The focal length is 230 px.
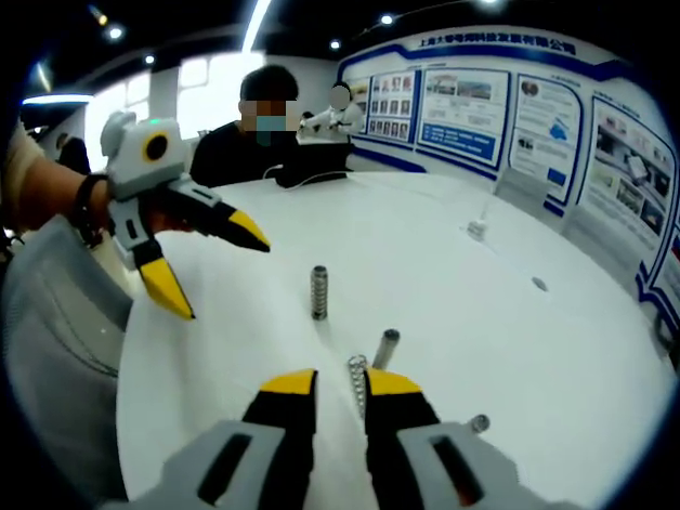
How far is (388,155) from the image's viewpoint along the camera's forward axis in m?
3.137

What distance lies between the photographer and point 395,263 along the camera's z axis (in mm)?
308

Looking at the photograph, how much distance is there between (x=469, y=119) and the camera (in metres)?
1.768

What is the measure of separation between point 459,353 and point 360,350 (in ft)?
0.325

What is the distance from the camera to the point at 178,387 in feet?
0.429

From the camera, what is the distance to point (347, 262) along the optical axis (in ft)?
0.994

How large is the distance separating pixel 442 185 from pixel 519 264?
539mm

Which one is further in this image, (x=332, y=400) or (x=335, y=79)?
(x=335, y=79)

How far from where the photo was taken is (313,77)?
363.1cm

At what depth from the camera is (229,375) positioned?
153 mm

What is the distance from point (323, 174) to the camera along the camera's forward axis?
0.639 m

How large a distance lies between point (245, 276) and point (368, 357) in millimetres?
176

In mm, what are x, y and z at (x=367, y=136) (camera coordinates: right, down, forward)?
(459, -1987, 3450)

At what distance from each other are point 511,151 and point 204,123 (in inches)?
185.74

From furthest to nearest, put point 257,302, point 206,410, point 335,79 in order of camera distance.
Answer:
point 335,79
point 257,302
point 206,410

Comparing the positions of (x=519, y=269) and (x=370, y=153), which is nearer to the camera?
(x=519, y=269)

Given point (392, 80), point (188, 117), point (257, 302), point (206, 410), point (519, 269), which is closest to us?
point (206, 410)

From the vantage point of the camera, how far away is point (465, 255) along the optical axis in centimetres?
34.5

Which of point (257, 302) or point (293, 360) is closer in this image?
point (293, 360)

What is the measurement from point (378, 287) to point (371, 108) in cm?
377.8

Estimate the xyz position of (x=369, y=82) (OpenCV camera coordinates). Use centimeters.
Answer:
(48.8, -287.6, 298.1)

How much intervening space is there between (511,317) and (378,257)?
0.675 feet

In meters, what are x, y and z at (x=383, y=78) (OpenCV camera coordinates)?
(0.659, -2.702, 2.663)
